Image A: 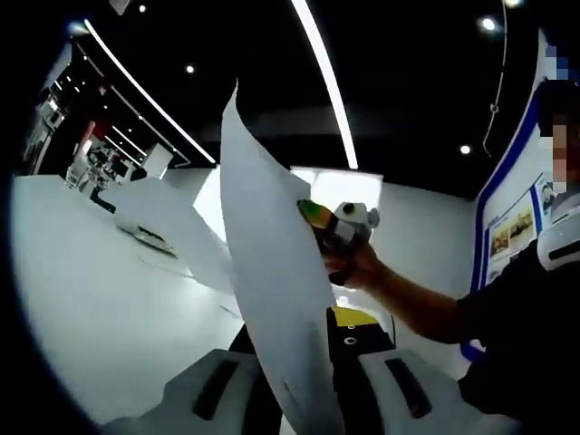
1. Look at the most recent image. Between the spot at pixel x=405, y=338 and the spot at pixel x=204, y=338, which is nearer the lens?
spot at pixel x=204, y=338
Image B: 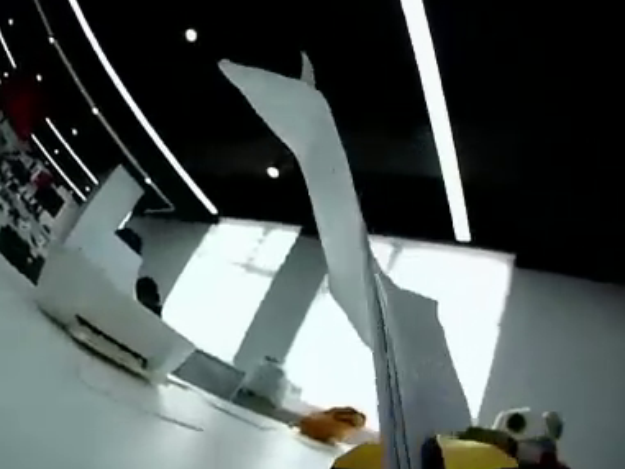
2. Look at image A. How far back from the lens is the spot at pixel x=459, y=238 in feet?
6.5
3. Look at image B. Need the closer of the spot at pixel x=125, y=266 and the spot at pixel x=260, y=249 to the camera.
spot at pixel x=125, y=266
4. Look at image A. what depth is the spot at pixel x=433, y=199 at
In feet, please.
7.7
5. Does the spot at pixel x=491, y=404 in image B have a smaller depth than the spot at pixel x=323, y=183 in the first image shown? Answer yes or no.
yes
